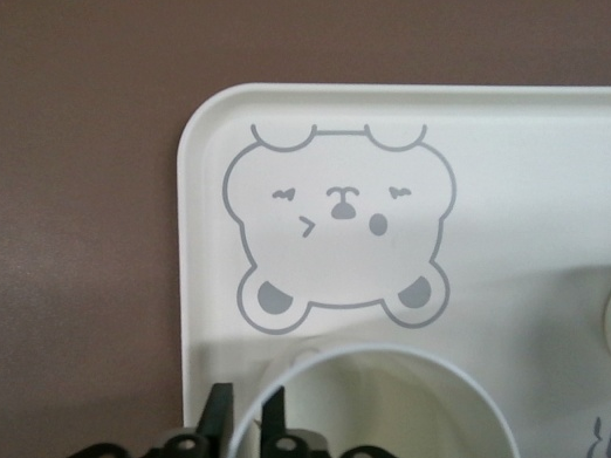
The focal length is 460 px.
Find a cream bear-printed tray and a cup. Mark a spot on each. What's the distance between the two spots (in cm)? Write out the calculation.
Cream bear-printed tray: at (461, 224), depth ≈ 20.2 cm
Cup: at (393, 397), depth ≈ 18.9 cm
Offset across the image ≈ 8.1 cm
Depth offset = 20.2 − 18.9 = 1.3 cm
Straight-line distance = √(offset across the image² + depth offset²) = √(8.1² + 1.3²) = 8.2 cm
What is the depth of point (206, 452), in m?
0.120
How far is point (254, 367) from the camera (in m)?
0.194
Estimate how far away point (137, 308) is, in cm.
19.3
